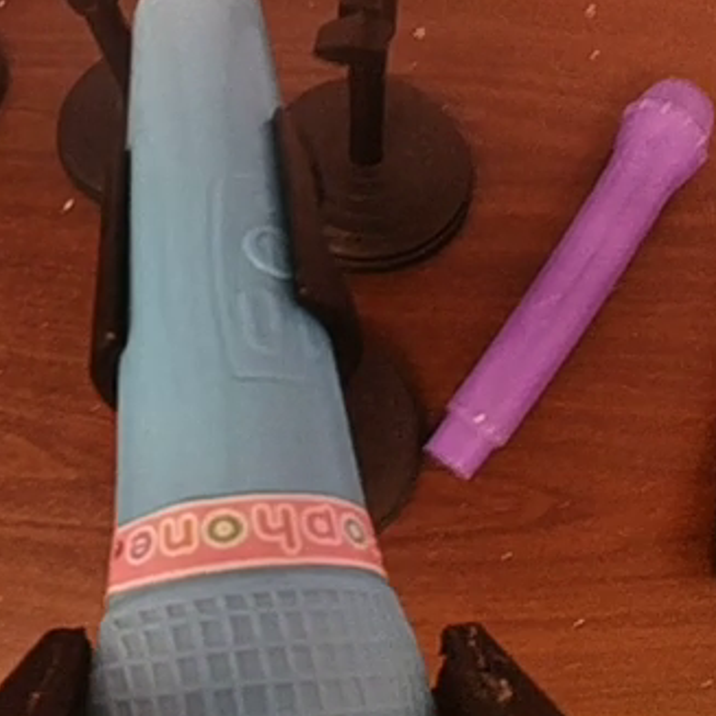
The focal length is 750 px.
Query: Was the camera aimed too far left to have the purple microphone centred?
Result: yes
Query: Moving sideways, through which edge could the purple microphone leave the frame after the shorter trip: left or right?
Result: right
